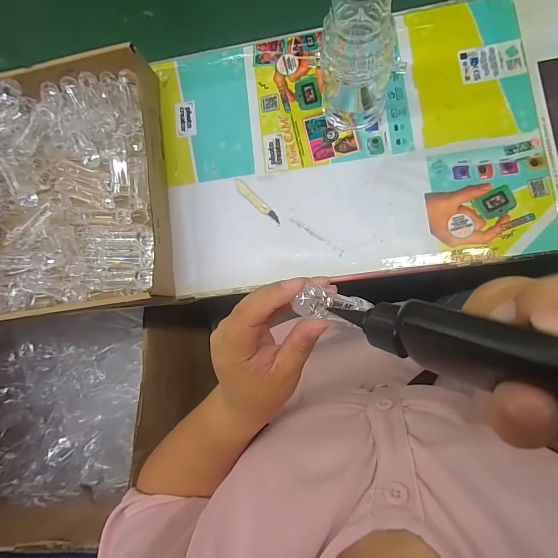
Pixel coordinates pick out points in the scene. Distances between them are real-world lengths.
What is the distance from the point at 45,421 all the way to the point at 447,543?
0.764 meters

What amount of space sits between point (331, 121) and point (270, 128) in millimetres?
79

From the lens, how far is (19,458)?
26.09 inches

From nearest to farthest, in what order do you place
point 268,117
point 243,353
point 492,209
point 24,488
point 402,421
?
point 243,353 < point 402,421 < point 492,209 < point 268,117 < point 24,488

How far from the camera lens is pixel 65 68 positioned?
0.424 meters

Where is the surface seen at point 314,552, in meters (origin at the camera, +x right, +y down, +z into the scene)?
(0.022, 0.161, 0.196)

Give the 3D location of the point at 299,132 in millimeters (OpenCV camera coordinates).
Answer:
(28, -191, 414)

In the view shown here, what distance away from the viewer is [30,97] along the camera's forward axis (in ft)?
1.450

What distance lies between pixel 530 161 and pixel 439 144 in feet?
0.344

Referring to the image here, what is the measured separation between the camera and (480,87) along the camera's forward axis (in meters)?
0.375

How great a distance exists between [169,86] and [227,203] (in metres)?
0.190

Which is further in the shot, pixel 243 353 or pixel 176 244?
pixel 176 244

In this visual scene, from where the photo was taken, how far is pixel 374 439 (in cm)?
25.0

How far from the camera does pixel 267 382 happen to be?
0.742ft

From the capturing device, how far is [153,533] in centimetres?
27.2

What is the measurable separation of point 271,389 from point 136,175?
335mm

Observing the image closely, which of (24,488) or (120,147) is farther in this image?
(24,488)

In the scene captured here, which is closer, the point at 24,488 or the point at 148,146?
the point at 148,146

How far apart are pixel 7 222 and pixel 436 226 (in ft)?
1.878

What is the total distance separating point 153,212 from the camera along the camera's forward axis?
38.4 cm

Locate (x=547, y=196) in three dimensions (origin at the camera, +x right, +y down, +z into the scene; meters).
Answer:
(0.308, -0.095, 0.350)

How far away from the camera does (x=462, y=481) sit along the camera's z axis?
0.207m

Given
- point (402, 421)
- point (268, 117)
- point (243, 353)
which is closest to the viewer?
point (243, 353)
